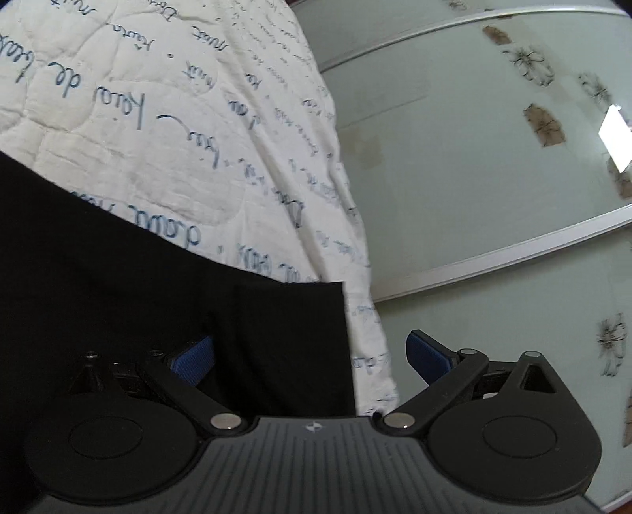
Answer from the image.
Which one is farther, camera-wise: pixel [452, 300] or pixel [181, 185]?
Measured from the camera, the farther of pixel [452, 300] and pixel [181, 185] is pixel [452, 300].
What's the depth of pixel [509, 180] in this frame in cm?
Pixel [509, 180] is at a depth of 53 cm.
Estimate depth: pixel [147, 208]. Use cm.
Relative to the camera, pixel [147, 208] sits at a depth of 13 cm.
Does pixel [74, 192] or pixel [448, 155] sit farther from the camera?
Between pixel [74, 192] and pixel [448, 155], the one lying at greater depth is pixel [448, 155].
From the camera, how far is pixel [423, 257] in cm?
In this image, the depth of pixel [423, 257] is roughly 60 cm.
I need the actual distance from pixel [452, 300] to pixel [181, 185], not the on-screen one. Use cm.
The distance separating pixel [452, 300] and pixel [181, 185] is roughly 58 cm.
